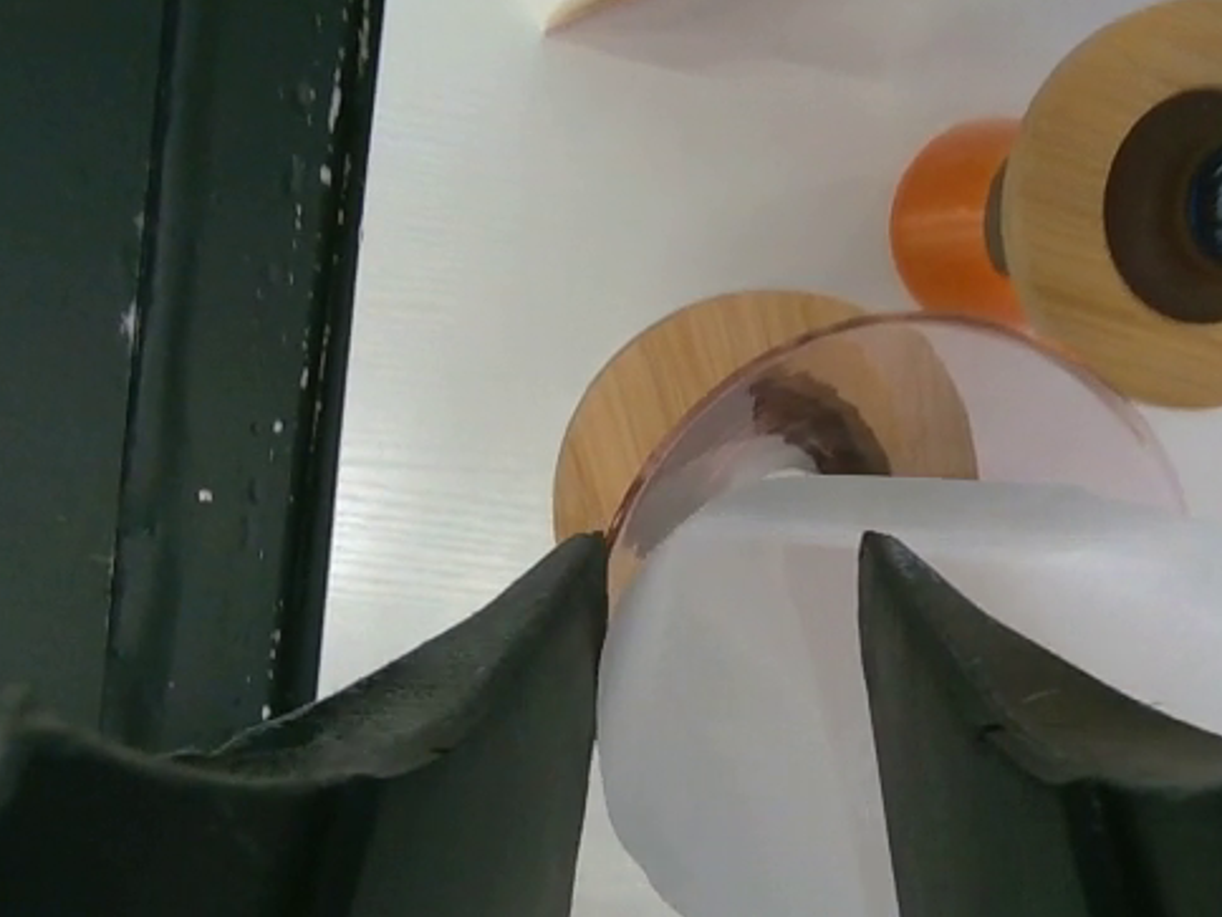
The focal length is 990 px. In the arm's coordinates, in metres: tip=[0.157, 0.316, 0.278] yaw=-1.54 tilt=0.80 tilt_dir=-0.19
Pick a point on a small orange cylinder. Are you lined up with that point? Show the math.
Small orange cylinder: pixel (948, 221)
Where the gripper would land if lowered straight down: (637, 460)
Gap right in the picture ≈ 0.128 m
Gap up in the picture ≈ 0.074 m
Picture right, in the arm's axes = (cos(yaw), sin(yaw)) = (cos(-1.54), sin(-1.54)) = (0.031, -1.000)
Picture up, in the arm's axes = (-sin(yaw), cos(yaw)) = (1.000, 0.031)
Move = gap right × picture right + gap up × picture up = 0.128 × (0.031, -1.000) + 0.074 × (1.000, 0.031) = (0.078, -0.126) m
Goal = tip + move = (0.157, 0.316) + (0.078, -0.126) = (0.235, 0.190) m
Distance to move = √(0.078² + (-0.126)²) = 0.148 m
Lined up (within 0.02 m)? 0.148 ≥ 0.02, so no
